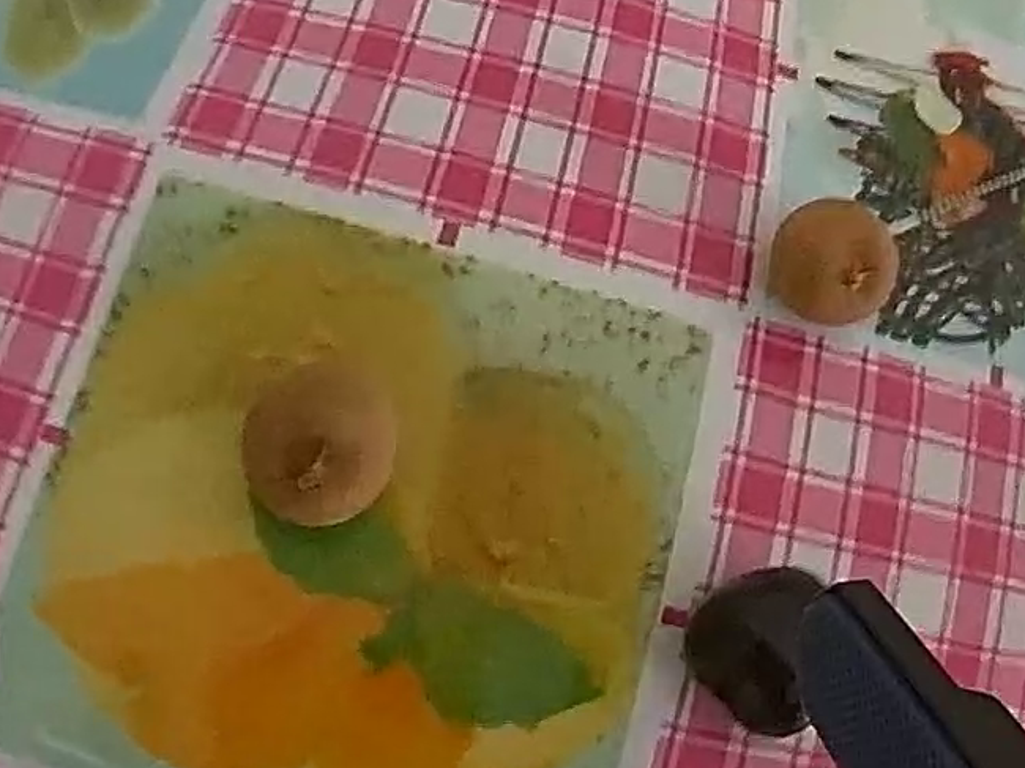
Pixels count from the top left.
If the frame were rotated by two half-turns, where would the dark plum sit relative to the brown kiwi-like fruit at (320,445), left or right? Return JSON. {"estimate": "right"}
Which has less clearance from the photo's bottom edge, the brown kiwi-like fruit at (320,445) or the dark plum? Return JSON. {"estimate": "the dark plum"}
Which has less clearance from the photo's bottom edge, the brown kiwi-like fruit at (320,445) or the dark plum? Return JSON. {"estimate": "the dark plum"}
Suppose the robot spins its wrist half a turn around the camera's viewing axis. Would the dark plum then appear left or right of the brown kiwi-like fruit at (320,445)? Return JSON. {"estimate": "left"}
